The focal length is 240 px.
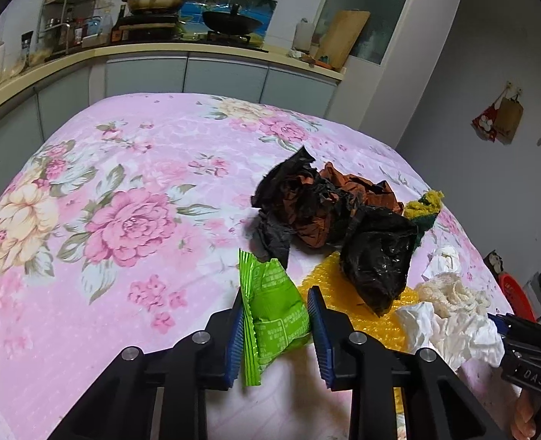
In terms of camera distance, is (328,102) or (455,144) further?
(455,144)

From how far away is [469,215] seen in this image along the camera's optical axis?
1.52 m

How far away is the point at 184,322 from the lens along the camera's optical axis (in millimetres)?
116

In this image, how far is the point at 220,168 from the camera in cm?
23.2

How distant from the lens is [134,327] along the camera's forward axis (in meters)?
0.10

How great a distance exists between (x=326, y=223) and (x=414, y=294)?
3.35 inches

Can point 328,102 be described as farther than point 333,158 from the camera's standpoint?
Yes

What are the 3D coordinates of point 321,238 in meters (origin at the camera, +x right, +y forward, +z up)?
(0.036, 0.163, -0.013)

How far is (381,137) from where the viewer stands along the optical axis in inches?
40.80

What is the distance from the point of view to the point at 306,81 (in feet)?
3.30

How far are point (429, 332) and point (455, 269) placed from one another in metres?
0.15

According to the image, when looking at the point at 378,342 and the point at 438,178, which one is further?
the point at 438,178

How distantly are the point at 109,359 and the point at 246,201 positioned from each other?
6.34 inches

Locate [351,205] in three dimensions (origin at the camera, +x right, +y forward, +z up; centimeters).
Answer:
(5.2, 14.7, 1.0)

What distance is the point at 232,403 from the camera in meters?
0.09

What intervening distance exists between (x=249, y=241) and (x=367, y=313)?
0.10 metres

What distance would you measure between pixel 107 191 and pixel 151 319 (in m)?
0.12

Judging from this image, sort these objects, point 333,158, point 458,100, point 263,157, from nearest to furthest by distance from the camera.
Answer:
1. point 263,157
2. point 333,158
3. point 458,100

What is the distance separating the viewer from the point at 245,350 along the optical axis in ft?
0.30

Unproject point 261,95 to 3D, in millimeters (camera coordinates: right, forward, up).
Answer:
(-47, 1006, 589)

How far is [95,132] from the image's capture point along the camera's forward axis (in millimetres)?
220

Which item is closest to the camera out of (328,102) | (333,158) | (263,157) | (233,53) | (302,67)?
(263,157)

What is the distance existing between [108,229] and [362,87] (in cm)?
112.4
